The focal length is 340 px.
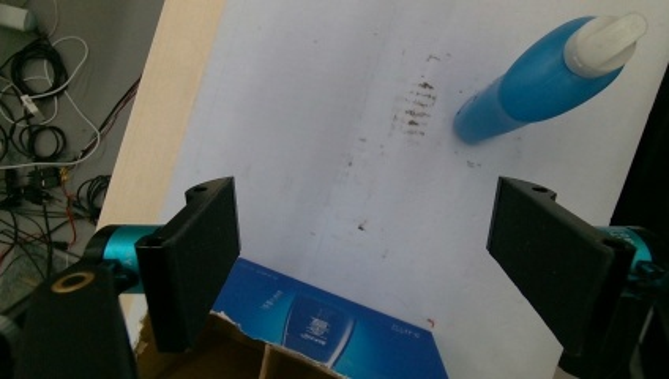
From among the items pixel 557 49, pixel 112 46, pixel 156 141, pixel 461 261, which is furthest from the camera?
pixel 112 46

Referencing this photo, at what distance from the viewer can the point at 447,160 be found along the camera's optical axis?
0.394m

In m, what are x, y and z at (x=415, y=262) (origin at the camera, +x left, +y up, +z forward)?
(-0.094, -0.085, 0.398)

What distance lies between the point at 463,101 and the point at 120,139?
1193 millimetres

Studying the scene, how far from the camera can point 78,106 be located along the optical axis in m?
1.199

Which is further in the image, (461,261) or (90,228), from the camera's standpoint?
(90,228)

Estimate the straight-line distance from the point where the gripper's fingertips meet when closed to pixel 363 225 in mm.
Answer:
294

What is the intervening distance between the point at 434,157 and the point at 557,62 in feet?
0.605

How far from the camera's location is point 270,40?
41.6 cm

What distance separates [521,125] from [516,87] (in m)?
0.045

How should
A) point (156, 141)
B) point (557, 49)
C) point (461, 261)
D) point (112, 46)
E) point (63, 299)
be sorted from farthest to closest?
point (112, 46)
point (156, 141)
point (461, 261)
point (557, 49)
point (63, 299)

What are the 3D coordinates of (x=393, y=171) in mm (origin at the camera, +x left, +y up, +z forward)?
(-69, 21, 400)

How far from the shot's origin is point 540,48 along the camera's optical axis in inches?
8.99

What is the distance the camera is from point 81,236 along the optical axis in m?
1.198

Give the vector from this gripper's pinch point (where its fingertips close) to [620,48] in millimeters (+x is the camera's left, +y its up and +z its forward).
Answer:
(-152, 87, 79)

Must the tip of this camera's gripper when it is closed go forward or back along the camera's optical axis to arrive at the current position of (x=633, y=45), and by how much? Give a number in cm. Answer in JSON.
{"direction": "forward", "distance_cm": 8.0}

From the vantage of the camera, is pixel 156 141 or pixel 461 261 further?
pixel 156 141

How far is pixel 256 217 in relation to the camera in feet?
1.373

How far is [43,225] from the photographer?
3.957ft

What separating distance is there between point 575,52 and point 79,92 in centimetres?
146.7

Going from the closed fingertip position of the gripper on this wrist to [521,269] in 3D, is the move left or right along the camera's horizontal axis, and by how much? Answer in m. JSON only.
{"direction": "right", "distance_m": 0.042}

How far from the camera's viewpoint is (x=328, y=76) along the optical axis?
1.339 feet

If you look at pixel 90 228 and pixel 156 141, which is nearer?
pixel 156 141

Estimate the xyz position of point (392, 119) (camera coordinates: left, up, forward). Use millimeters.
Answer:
(-67, 82, 400)

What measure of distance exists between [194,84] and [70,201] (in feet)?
3.539

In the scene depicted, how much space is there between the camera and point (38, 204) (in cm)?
120.7

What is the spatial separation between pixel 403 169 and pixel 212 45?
0.922 ft
